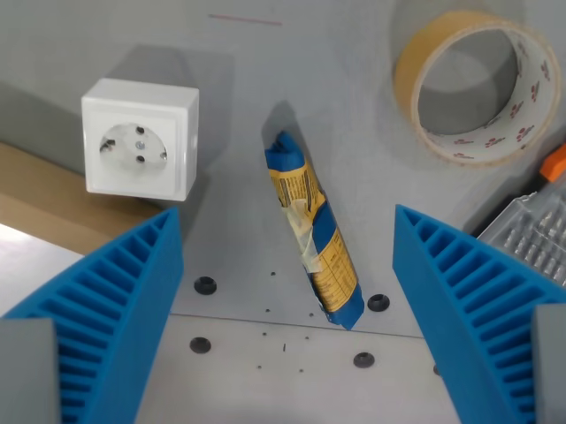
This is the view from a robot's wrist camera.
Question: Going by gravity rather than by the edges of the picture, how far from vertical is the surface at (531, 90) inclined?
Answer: 0 degrees.

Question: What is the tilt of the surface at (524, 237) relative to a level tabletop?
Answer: 8 degrees.

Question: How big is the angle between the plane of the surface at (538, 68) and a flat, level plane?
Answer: 90 degrees.

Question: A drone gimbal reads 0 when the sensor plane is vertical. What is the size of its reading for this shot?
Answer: 63 degrees.

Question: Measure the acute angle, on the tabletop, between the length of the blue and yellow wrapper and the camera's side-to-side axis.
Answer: 70 degrees.

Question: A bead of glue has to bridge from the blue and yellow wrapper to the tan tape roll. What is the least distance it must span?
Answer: 66 mm.

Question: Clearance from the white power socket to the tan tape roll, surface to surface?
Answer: 124 mm.

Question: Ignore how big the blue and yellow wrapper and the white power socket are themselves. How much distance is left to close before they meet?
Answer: 45 mm.

